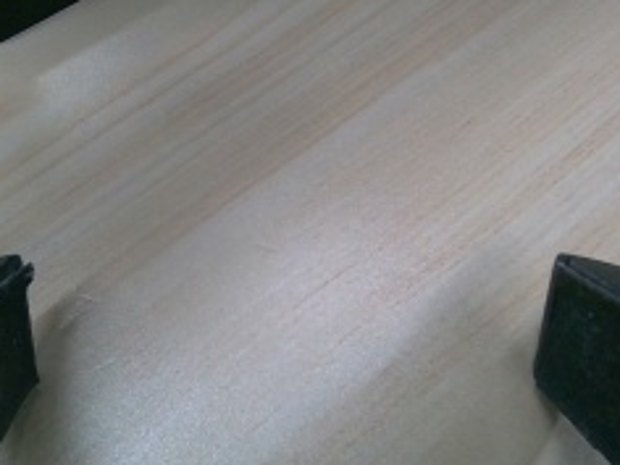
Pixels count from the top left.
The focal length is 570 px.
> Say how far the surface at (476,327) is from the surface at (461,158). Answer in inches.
Just about 1.5 in.
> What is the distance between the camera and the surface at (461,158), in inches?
It's about 5.0 in away.
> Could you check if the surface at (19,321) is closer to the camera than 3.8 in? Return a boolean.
true
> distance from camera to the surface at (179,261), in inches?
4.2 in, roughly.
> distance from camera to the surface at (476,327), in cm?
10.9 cm, roughly.
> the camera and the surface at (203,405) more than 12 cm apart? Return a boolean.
false
